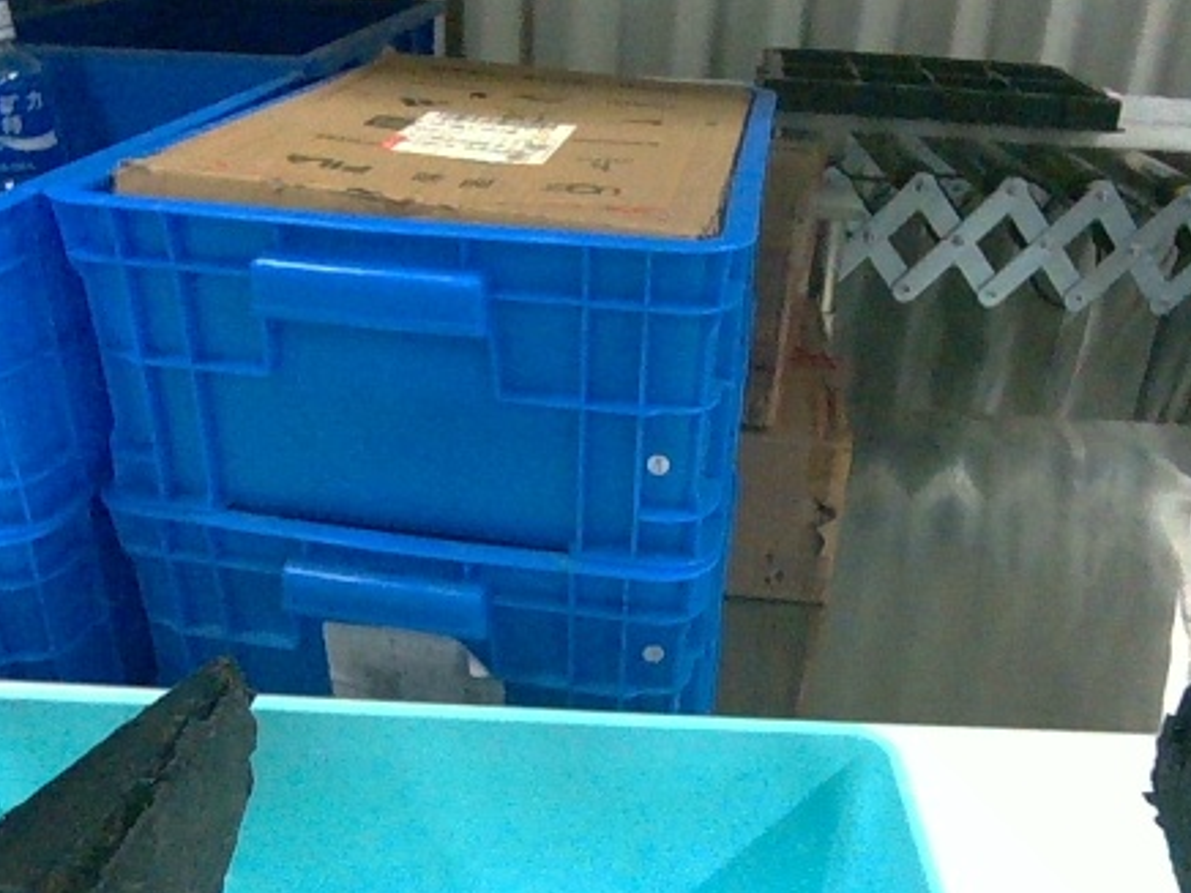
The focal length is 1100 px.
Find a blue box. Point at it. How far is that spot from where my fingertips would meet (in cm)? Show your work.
Where the fingertips would meet: at (703, 704), depth ~ 10.1 cm
Blue box: at (386, 375), depth ~ 49.4 cm
Forward = object depth - fingertip depth = 49.4 - 10.1 = 39.3 cm
Right of the fingertips ~ -10.8 cm
Down from the fingertips ~ -6.0 cm
Straight-line distance = sqrt(forward**2 + right**2 + down**2) = sqrt(39.3**2 + (-10.8)**2 + (-6.0)**2) = 41.2 cm
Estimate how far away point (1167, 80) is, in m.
1.82
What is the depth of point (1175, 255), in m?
1.38
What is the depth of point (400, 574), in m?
0.54
